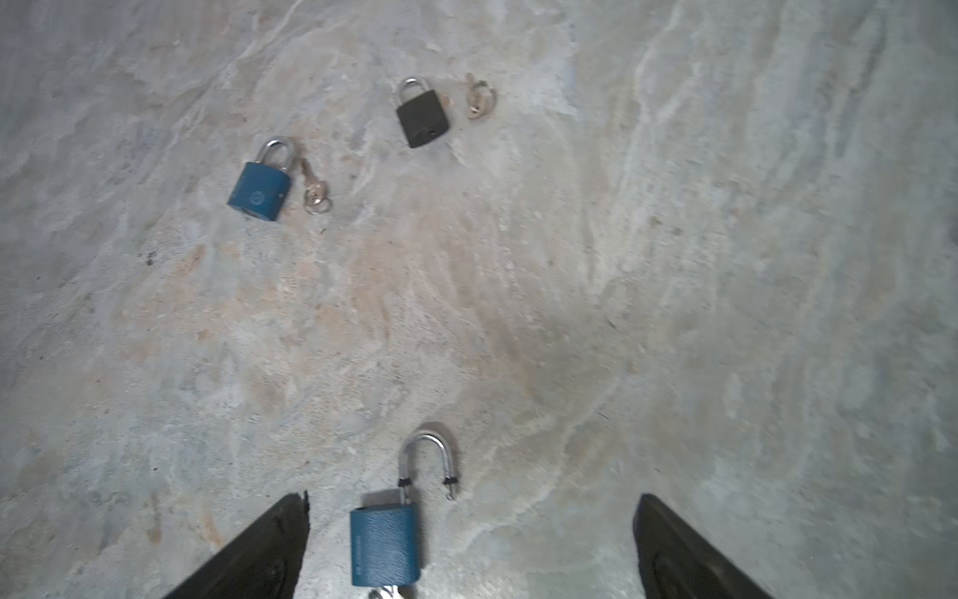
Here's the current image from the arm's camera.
up or down, tool frame, gripper line to the dark padlock at (424, 121), how far
Measure in cm. A rough figure will do. Reply in plain English.

Nudge it 10 centimetres up.

Am I, at my fingertips, closer than 50 centimetres to the small key at (317, 204)?

yes

Compute the x-y correction (end-effector frame, no approach) needed to point the gripper at the blue padlock at (257, 196). Measure in cm. A rough figure will do. Reply in plain English.

Roughly 15 centimetres left and 6 centimetres up.

From this vantage point, how far off is the blue padlock at (257, 196) in cm? A rough figure will do. Reply in plain English.

24 centimetres or so.

left or right of the jaws: the dark padlock at (424, 121)
Reply in plain English.

I'm going with left.

